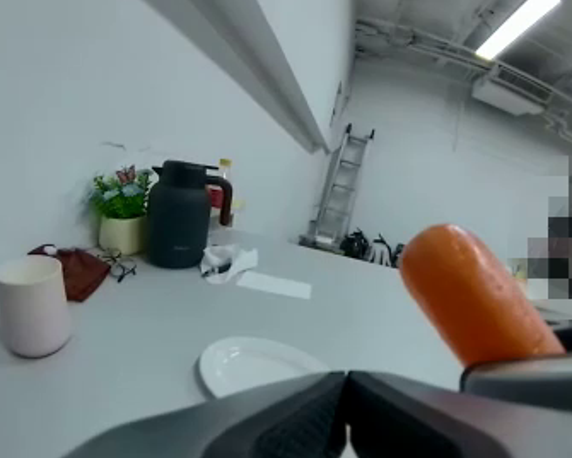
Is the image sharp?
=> No, it looks rather soft and blurry, with a pixelated patch at the right edge.
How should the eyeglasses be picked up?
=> Grip them gently by the frame so the lenses aren't scratched or bent.
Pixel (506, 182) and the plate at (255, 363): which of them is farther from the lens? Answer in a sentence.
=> Pixel (506, 182) is farther.
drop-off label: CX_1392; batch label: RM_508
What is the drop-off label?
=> CX_1392
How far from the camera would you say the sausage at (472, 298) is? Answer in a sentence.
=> The camera is 0.08m from the sausage at (472, 298).
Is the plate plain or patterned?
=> plain white
